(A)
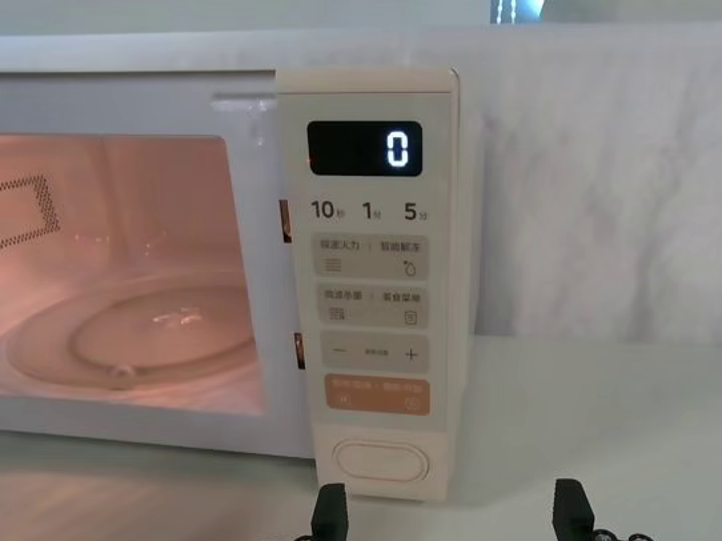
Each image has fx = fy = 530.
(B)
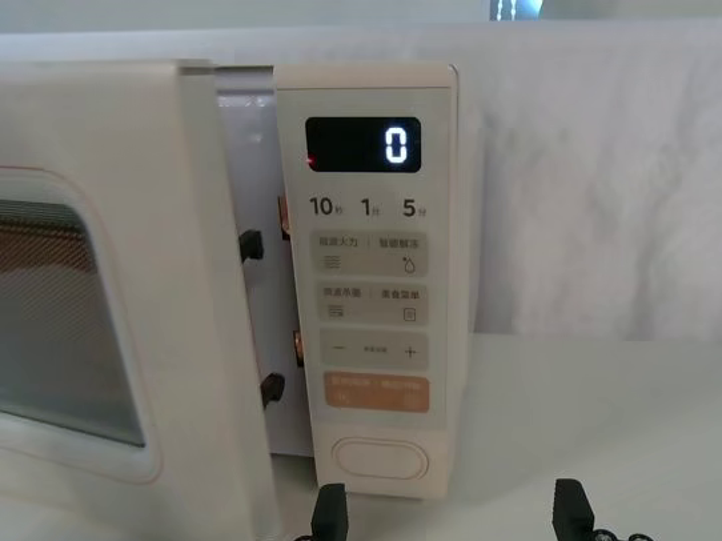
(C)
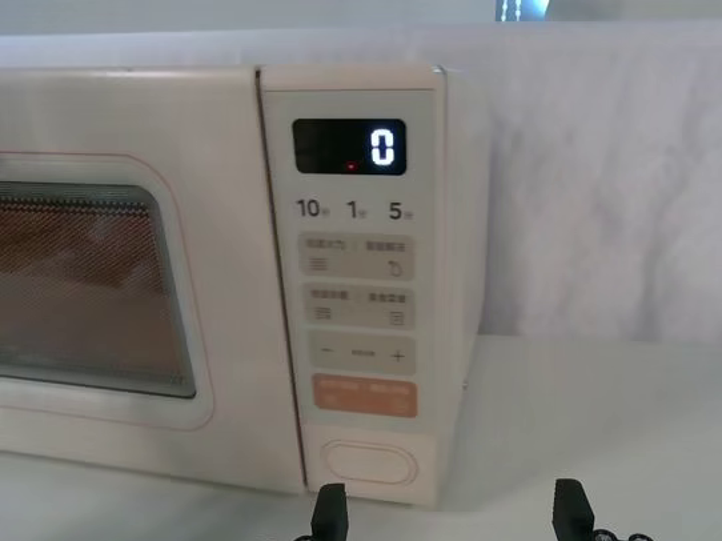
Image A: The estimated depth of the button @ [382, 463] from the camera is 31 centimeters.
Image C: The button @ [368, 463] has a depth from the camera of 31 centimeters.
